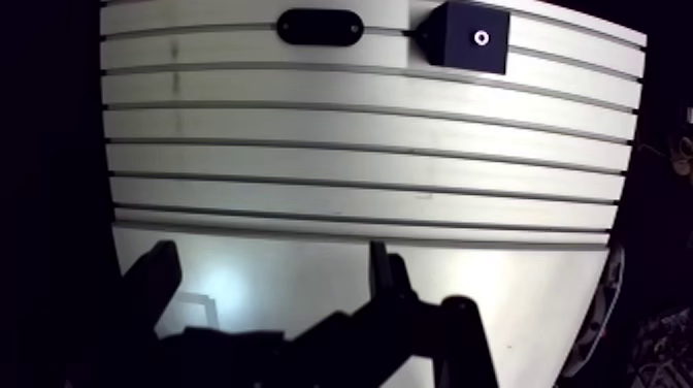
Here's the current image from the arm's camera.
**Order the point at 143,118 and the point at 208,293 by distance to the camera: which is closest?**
The point at 143,118 is nearer.

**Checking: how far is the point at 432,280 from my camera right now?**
It's roughly 56.6 centimeters from the lens.

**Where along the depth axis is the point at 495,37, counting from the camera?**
Estimated at 38.3 centimeters.

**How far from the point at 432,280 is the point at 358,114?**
Close to 26.3 centimeters.

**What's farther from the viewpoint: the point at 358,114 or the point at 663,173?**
the point at 663,173

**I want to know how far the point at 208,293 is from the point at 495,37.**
The distance is about 52.6 centimeters.

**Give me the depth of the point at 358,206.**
About 53.1 centimeters.

